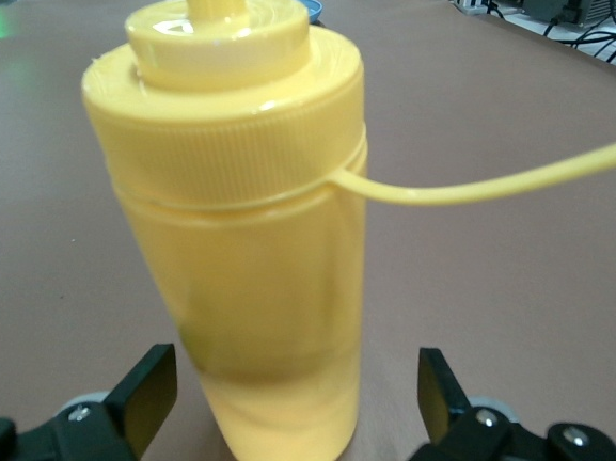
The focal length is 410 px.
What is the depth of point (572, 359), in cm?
20.4
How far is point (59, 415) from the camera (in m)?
0.103
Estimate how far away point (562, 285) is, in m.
0.240
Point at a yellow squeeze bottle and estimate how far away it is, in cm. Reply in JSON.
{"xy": [226, 109], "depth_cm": 7.3}
